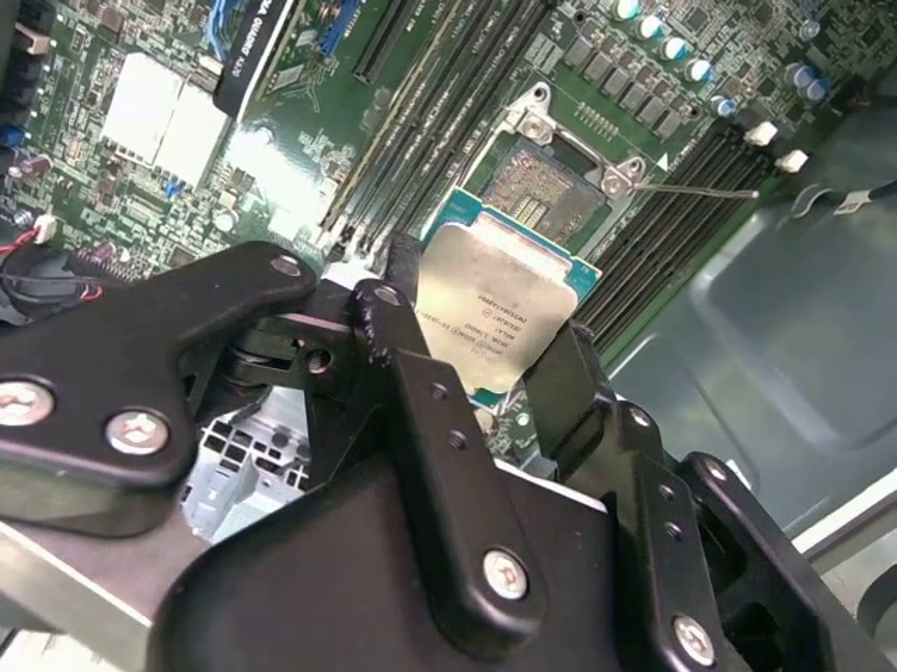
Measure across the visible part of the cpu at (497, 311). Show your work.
Actual size ≈ 4.1 cm
Edge pixels: (419, 263), (549, 343)
Size in the image = √((549 − 419)² + (343 − 263)²) = 153 px
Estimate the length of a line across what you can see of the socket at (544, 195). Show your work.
Actual size ≈ 5.1 cm
Edge pixels: (498, 166), (586, 223)
Size in the image = √((586 − 498)² + (223 − 166)²) = 105 px
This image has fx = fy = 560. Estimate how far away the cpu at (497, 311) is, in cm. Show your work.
Depth = focal length × actual size / size in the image = 560 × 4.1 / 153 = 15.0 cm
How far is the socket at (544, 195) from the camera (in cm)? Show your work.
Depth = focal length × actual size / size in the image = 560 × 5.1 / 105 = 27.2 cm
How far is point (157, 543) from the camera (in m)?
0.062
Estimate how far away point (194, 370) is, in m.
0.083
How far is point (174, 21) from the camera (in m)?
0.227
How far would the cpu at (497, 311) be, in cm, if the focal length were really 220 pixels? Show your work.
Depth = focal length × actual size / size in the image = 220 × 4.1 / 153 = 5.9 cm
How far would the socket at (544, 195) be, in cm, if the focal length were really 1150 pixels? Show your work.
Depth = focal length × actual size / size in the image = 1150 × 5.1 / 105 = 55.9 cm
